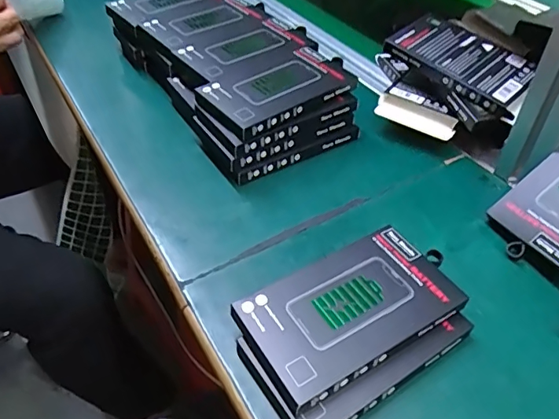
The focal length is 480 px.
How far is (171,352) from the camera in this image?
46.62 inches

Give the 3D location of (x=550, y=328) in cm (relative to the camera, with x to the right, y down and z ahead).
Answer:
(18.3, 8.0, 32.8)

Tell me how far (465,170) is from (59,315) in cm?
59.4

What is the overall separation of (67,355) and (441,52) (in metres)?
0.654

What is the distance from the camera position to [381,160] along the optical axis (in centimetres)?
45.6

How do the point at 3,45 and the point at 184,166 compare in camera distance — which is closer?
the point at 184,166

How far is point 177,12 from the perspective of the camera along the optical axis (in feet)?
1.825

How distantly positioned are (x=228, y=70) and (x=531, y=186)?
282 millimetres

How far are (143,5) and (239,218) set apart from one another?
1.135 ft

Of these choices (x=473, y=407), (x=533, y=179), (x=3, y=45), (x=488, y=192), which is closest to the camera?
(x=473, y=407)

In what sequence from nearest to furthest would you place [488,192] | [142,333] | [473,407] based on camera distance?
[473,407], [488,192], [142,333]

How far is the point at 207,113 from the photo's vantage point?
17.74 inches

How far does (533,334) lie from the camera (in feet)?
1.066

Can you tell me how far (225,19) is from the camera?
1.759 ft

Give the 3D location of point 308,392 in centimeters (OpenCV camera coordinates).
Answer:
(1.6, 10.1, 26.7)

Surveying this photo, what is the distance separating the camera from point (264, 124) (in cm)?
40.8

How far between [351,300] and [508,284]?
13.2 cm

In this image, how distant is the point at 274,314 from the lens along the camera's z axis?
301mm

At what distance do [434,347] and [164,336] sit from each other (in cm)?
96.8

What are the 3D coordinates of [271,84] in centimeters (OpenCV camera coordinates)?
(-0.7, -11.4, 43.9)

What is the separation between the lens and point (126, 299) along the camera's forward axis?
1135 millimetres

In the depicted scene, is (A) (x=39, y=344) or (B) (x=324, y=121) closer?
(B) (x=324, y=121)

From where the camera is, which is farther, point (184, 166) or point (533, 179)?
point (184, 166)
